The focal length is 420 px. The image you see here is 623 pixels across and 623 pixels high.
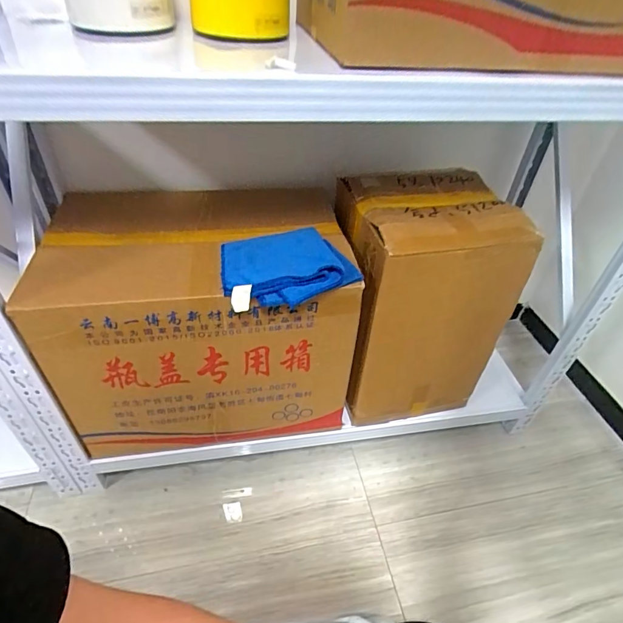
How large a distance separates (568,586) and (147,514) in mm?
983

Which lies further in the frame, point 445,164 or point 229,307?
point 445,164

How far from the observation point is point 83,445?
917mm

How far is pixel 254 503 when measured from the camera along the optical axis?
1.04m

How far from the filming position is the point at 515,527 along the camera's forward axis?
40.67 inches

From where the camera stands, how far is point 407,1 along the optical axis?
0.52 metres

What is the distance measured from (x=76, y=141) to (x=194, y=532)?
920mm

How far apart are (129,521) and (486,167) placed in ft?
4.11

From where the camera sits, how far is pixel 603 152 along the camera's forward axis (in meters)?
1.20

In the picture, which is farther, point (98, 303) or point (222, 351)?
point (222, 351)

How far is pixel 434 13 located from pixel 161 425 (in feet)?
2.88

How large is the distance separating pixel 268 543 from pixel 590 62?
1.08 meters

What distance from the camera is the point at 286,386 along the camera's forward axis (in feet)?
2.89

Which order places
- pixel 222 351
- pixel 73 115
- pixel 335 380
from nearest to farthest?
pixel 73 115, pixel 222 351, pixel 335 380

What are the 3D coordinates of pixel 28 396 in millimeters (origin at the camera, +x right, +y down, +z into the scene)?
(-530, 160, 786)

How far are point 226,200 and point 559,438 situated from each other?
45.43 inches

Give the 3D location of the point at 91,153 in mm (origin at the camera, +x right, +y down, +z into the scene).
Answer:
(-486, -349, 931)

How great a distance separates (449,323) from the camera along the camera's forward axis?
85.1cm

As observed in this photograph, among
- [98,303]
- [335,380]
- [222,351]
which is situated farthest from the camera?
[335,380]

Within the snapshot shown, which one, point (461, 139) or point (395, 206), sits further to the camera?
point (461, 139)

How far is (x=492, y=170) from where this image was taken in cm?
110.4

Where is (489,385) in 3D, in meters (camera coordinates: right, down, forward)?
(0.496, 0.207, 1.169)

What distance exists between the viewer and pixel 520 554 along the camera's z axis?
3.247 feet
